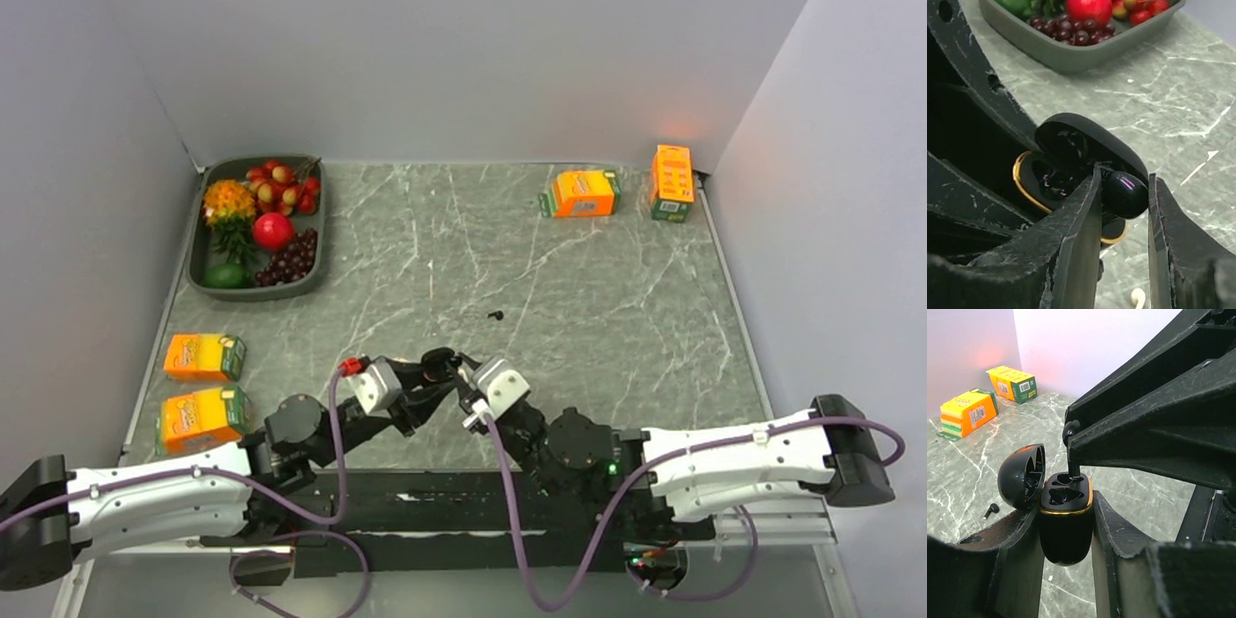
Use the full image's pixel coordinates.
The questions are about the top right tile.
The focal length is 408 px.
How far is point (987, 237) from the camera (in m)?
0.140
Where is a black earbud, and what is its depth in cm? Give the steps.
Location: (1124, 190)
Edges: (1115, 214), (1134, 176)
Apparent size = sqrt((1134 - 1115)**2 + (214 - 176)**2) = 42 px
Actual size ~ 1.5 cm
Distance from the camera = focal length * actual size / apparent size = 408 * 1.5 / 42 = 14.6 cm
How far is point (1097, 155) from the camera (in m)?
0.164
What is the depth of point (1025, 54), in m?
0.626
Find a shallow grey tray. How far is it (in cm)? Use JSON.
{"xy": [1111, 43], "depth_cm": 60.0}
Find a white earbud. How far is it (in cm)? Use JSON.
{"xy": [1139, 304], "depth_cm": 40.7}
